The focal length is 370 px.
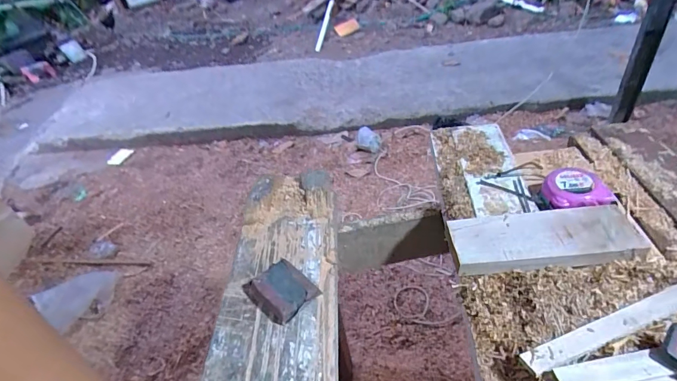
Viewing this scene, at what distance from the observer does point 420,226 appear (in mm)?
633

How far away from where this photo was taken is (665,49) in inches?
82.16

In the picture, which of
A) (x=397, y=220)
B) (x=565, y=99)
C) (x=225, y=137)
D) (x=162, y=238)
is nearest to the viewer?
(x=397, y=220)

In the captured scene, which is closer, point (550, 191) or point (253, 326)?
point (253, 326)

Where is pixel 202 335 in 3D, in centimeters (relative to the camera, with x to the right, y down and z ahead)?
(-39.8, 42.7, 112.8)

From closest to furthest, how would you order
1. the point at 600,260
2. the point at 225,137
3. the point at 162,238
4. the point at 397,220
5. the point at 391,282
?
the point at 600,260, the point at 397,220, the point at 391,282, the point at 162,238, the point at 225,137

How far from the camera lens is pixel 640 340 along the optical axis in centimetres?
34.7

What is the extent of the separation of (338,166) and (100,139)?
4.526ft

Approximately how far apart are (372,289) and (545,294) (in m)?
0.786

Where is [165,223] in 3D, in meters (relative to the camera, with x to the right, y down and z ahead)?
(-0.720, 0.137, 1.619)

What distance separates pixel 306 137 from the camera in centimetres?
204.4

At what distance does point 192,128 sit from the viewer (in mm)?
2111

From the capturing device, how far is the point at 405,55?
238.0cm

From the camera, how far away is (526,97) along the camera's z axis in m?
1.800

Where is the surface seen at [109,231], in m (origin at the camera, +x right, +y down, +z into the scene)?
(-0.928, 0.168, 1.595)

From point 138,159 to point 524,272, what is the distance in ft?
7.073

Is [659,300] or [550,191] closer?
[659,300]

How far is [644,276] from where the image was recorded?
407 mm

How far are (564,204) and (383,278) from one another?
29.39 inches

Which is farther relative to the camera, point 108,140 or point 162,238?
point 108,140

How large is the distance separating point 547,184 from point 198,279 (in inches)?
44.51

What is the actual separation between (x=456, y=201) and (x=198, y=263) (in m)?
1.073

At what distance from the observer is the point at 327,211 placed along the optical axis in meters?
0.578
